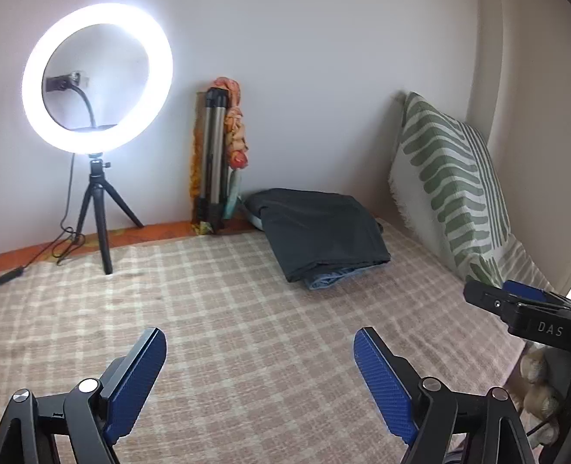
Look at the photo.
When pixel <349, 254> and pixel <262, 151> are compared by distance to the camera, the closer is pixel <349, 254>.
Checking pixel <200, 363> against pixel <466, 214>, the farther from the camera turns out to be pixel <466, 214>.
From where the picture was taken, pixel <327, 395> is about 28.0 centimetres away.
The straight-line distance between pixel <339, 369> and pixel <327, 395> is 4.5 centimetres.
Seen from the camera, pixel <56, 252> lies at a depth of 40.3 centimetres.
